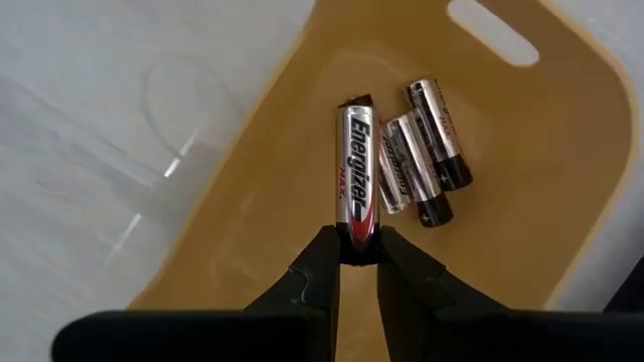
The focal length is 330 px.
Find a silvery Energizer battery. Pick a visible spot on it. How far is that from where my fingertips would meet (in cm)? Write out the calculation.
Where the fingertips would meet: at (356, 238), depth: about 10.9 cm
Silvery Energizer battery: at (426, 100), depth: about 13.2 cm
Ahead = object depth - fingertip depth = 13.2 - 10.9 = 2.3 cm
Right of the fingertips: about 3.1 cm
Down from the fingertips: about -5.2 cm
Distance = sqrt(ahead^2 + right^2 + down^2) = sqrt(2.3^2 + 3.1^2 + (-5.2)^2) = 6.5 cm
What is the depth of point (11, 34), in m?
0.125
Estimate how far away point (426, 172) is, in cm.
13.4
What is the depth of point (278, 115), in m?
0.137
